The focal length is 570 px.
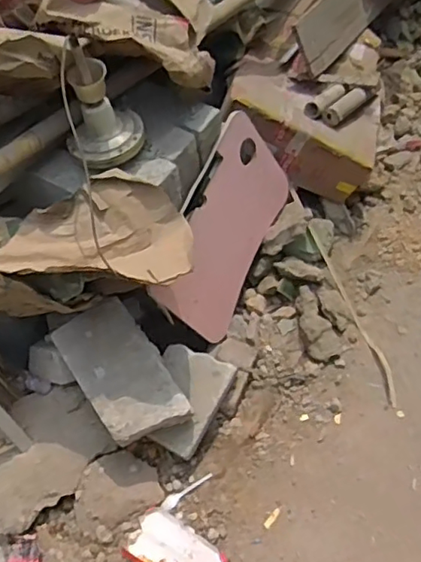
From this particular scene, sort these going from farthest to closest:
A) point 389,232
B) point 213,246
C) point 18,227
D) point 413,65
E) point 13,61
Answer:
point 413,65 > point 389,232 > point 213,246 > point 18,227 > point 13,61

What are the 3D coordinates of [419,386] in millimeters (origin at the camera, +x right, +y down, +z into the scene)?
(582, 292, 1603)

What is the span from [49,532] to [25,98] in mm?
1051

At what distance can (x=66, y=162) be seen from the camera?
1369 millimetres

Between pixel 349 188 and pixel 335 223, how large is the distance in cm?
11.8

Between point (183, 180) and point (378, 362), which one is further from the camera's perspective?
point (378, 362)

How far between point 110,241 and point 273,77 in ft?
3.294

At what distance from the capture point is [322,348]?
5.375ft

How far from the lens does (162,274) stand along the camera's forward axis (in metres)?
1.250

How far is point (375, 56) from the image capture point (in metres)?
1.956

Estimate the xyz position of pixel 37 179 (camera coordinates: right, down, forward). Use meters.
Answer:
(-0.424, -0.249, 1.393)

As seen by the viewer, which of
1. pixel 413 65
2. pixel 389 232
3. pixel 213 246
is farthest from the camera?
pixel 413 65

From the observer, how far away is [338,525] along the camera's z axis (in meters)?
1.419

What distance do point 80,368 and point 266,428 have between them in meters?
0.529

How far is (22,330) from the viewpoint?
158.0 centimetres

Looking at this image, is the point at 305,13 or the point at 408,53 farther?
the point at 408,53

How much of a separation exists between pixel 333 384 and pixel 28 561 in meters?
0.898

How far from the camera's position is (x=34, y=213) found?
1.300m

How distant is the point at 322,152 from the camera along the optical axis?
67.03 inches

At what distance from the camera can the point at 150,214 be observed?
1.319 meters

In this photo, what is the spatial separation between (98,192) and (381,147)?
1126 mm

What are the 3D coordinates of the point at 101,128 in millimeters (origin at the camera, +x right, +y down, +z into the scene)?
(-251, -353, 1309)

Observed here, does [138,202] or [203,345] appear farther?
[203,345]
